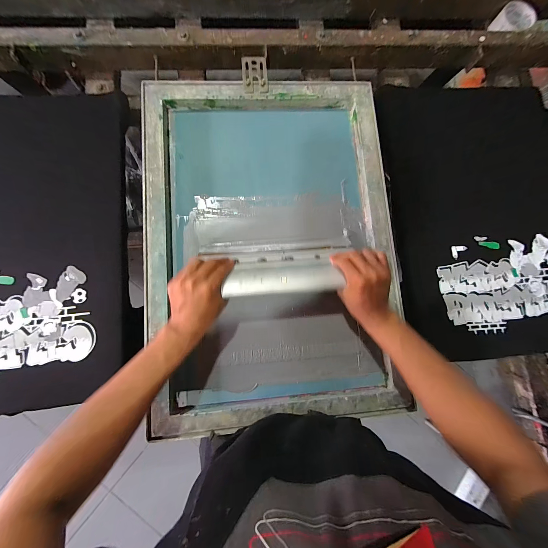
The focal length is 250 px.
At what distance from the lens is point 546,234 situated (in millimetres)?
556

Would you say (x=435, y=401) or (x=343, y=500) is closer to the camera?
(x=343, y=500)

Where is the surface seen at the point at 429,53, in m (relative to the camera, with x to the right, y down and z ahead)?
(0.369, -0.523, 0.597)

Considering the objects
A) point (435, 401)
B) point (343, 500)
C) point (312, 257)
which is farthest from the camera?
point (312, 257)

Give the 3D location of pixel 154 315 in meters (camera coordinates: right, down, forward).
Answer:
(-0.213, 0.073, 0.448)

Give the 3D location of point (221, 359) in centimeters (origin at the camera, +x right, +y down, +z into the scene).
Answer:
(-9.7, 16.0, 46.8)

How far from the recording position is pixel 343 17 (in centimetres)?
62.9

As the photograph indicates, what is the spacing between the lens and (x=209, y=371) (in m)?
0.464

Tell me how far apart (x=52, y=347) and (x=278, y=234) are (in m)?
0.466

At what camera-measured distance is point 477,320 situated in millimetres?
523

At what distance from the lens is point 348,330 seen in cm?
49.6

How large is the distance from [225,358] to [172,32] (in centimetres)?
67.1

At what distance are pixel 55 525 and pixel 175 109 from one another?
2.180 ft

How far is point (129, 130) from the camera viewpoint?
1.880 feet

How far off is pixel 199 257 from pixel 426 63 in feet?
2.363

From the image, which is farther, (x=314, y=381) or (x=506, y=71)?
(x=506, y=71)

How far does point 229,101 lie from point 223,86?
0.033 metres

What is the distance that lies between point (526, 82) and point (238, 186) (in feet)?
2.713

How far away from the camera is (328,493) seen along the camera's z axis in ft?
0.732

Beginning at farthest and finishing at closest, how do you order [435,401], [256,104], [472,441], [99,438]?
[256,104], [435,401], [472,441], [99,438]

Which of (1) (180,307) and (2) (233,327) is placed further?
(2) (233,327)

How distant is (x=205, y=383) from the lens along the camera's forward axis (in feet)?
1.511

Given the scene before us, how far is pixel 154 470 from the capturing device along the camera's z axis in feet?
4.661
